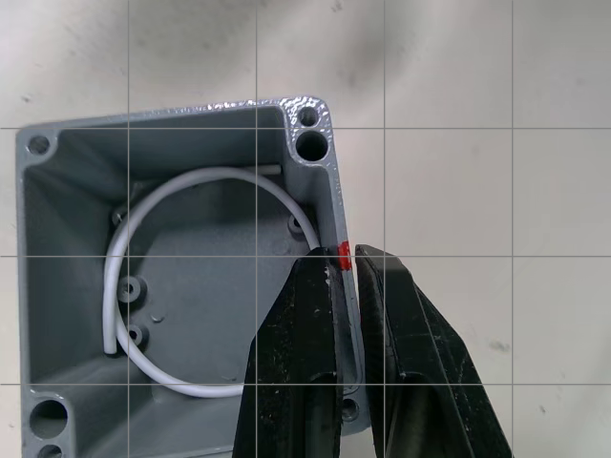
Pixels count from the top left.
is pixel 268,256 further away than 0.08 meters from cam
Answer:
yes
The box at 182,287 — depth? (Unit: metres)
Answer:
about 0.110 meters
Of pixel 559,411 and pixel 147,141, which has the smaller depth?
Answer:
pixel 147,141
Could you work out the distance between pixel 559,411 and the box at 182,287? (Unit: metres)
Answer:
about 0.119 meters
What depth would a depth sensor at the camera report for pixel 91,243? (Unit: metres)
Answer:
about 0.100 meters
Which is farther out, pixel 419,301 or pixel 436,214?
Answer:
pixel 436,214
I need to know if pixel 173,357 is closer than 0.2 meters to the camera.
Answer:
yes
